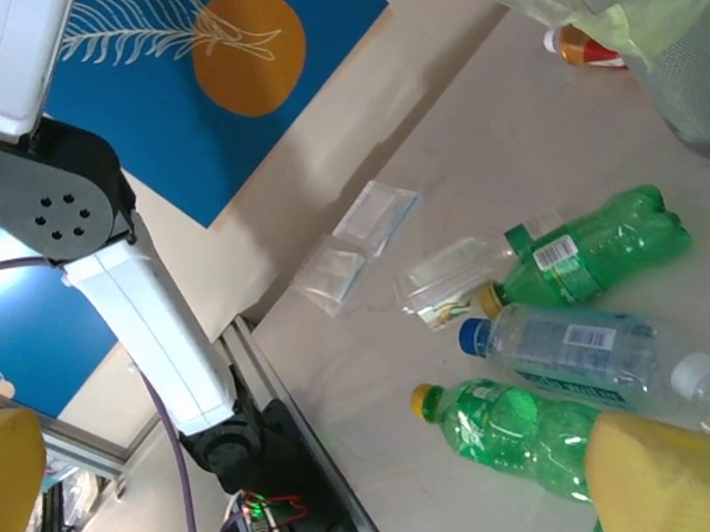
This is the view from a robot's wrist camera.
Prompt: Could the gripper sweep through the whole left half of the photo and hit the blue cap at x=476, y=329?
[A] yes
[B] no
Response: [B] no

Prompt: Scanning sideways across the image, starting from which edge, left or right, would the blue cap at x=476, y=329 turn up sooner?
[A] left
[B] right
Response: [B] right

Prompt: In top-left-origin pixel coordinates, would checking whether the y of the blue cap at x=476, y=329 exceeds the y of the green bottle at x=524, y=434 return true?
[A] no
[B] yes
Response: [A] no

